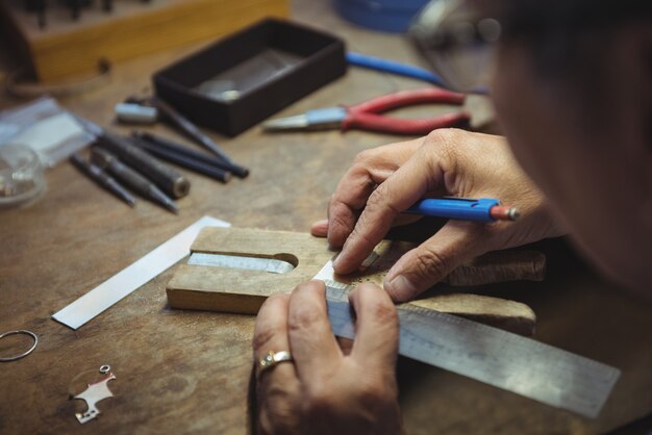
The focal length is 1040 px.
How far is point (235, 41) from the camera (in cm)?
72.1
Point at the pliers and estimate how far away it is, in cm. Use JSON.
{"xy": [375, 119], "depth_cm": 64.4}
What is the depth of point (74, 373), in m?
0.483
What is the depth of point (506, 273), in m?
0.492
